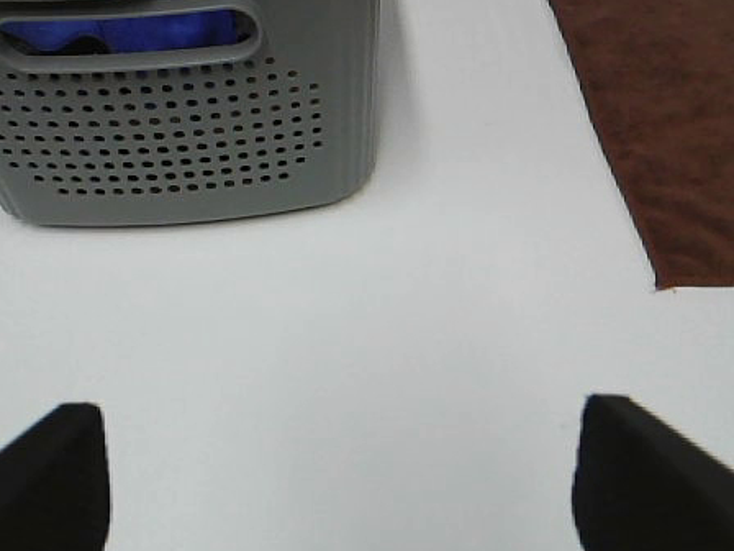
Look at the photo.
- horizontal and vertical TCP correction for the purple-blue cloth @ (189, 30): left by 6.6 cm; up by 3.1 cm
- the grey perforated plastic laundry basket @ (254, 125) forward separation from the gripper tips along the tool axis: 31.1 cm
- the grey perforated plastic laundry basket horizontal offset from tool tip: left by 3.9 cm
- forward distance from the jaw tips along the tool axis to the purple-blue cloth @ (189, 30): 29.1 cm
